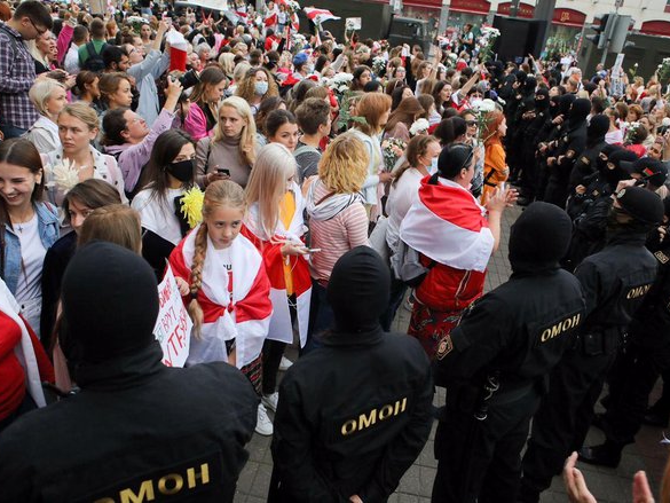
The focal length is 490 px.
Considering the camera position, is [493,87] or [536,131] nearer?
[536,131]

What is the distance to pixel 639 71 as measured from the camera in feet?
77.5

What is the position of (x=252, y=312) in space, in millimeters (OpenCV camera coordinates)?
(-519, 383, 3120)

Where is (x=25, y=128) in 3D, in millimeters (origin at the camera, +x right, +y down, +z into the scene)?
(-3192, -1265, 5158)

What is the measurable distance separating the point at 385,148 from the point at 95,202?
3573 mm

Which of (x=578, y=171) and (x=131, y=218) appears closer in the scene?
(x=131, y=218)

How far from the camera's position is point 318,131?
485cm

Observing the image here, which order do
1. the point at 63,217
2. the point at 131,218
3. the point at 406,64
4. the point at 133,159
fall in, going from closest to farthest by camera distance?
the point at 131,218, the point at 63,217, the point at 133,159, the point at 406,64

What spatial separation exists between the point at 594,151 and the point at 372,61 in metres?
6.78

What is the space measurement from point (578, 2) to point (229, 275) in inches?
2099

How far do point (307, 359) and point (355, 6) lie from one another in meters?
24.9

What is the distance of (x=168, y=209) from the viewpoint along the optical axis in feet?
11.3

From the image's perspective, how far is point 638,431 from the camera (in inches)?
160

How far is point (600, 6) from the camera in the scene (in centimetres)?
4459

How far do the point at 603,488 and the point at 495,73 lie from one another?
48.0ft

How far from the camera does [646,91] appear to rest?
553 inches

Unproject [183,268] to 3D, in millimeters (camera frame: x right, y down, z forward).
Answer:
(-901, 103, 2960)

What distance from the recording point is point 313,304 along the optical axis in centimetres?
423

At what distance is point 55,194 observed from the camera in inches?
143

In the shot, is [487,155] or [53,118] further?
[487,155]

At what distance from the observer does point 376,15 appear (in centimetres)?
2326

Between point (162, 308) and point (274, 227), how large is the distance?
1287 millimetres

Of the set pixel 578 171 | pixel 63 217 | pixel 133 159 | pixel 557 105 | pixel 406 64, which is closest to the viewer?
pixel 63 217
